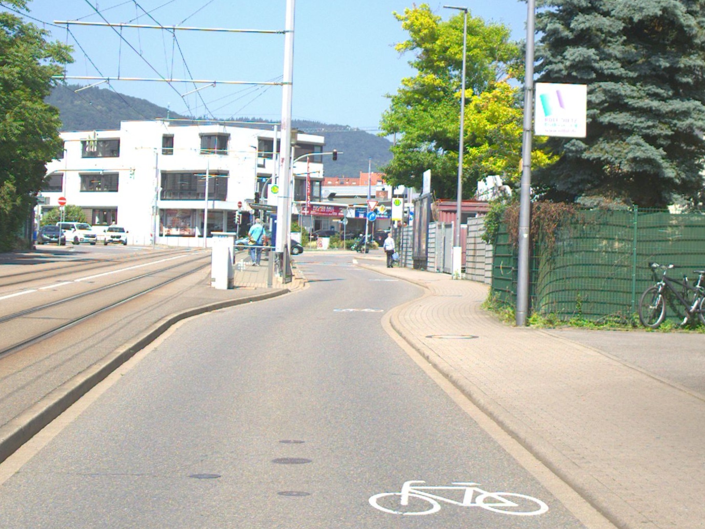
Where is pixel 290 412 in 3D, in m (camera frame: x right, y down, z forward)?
(-0.53, 1.25, 15.08)

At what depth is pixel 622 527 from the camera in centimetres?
927

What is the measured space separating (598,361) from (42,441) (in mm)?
8993

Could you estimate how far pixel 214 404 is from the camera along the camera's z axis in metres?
15.7

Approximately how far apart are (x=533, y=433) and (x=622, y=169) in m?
22.9

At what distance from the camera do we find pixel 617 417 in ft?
47.7

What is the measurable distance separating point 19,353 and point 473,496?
9.77m

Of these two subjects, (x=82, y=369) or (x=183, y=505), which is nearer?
(x=183, y=505)

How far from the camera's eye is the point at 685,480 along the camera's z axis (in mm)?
10921

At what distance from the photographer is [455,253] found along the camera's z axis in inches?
2854

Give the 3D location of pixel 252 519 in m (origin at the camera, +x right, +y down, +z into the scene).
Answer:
(-0.54, 1.35, 9.49)

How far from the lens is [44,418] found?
1319 cm

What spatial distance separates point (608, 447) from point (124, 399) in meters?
5.27

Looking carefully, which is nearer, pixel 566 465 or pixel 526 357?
pixel 566 465

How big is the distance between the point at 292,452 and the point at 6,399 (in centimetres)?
317

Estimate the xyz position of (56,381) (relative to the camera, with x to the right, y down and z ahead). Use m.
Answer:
(-2.69, 1.05, 16.04)

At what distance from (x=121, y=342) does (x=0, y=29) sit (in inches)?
1759

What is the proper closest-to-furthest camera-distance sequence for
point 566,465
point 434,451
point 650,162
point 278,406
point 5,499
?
point 5,499, point 566,465, point 434,451, point 278,406, point 650,162

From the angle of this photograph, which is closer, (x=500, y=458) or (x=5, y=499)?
(x=5, y=499)

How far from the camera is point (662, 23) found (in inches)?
1363

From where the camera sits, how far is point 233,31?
173ft

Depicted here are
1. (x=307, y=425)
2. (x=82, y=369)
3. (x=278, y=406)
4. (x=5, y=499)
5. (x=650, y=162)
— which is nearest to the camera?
(x=5, y=499)

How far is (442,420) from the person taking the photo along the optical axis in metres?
14.6
